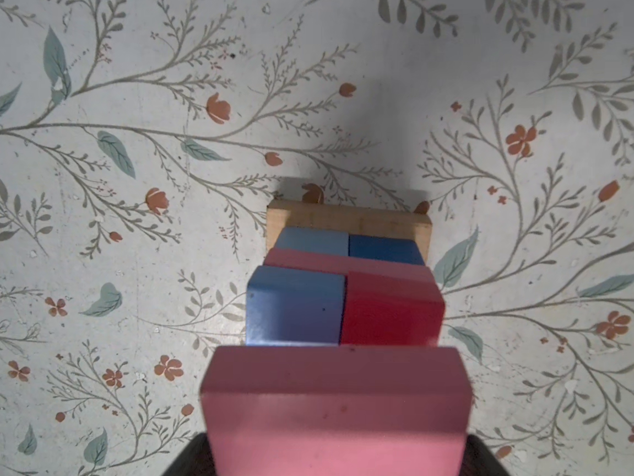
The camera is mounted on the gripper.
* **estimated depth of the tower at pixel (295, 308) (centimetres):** 11
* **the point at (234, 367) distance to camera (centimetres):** 9
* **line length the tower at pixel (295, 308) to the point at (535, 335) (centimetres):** 15
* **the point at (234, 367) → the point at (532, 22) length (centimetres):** 16
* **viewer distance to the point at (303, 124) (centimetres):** 17
